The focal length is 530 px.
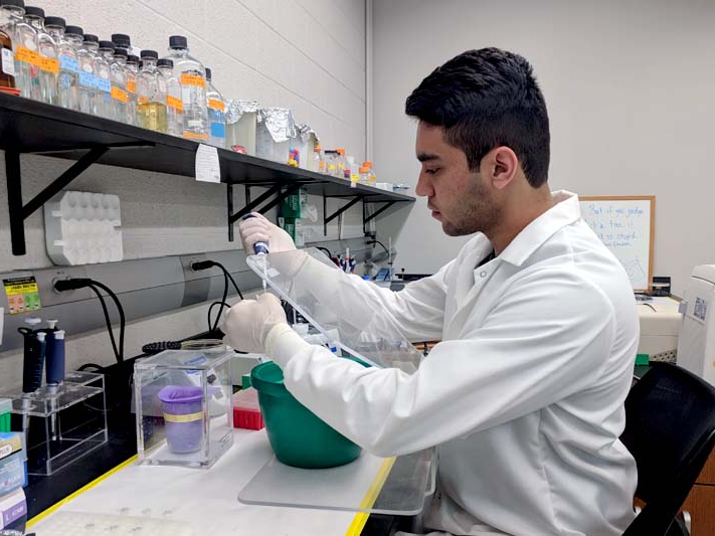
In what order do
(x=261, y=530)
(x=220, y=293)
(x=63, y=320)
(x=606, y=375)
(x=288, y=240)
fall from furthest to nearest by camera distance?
(x=220, y=293) → (x=288, y=240) → (x=63, y=320) → (x=606, y=375) → (x=261, y=530)

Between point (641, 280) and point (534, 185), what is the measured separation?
255 cm

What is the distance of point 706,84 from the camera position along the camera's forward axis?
307cm

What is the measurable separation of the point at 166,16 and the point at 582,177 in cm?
265

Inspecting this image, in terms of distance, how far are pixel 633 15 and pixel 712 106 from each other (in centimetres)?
71

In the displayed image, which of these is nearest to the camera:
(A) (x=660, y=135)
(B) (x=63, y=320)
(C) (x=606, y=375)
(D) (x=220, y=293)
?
(C) (x=606, y=375)

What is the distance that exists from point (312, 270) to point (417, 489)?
0.60m

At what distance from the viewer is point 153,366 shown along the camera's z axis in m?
1.04

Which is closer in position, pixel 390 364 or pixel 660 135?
pixel 390 364

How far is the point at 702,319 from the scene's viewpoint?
71.3 inches

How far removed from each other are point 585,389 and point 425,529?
1.42 ft

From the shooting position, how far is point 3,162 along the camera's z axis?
3.51ft

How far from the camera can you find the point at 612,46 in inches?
125

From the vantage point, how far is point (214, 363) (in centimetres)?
106

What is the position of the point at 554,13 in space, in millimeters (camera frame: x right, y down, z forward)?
(1215, -1568, 3252)

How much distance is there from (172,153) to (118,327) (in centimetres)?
49

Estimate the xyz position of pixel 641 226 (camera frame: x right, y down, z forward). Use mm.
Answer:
(1725, -251, 3207)

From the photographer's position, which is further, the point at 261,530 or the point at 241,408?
the point at 241,408

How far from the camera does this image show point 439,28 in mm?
3437

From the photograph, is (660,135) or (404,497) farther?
(660,135)

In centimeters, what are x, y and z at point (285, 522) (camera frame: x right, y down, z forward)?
(-11, 39, 80)

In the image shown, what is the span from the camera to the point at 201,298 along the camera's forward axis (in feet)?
5.42

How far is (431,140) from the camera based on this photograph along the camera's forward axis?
105cm
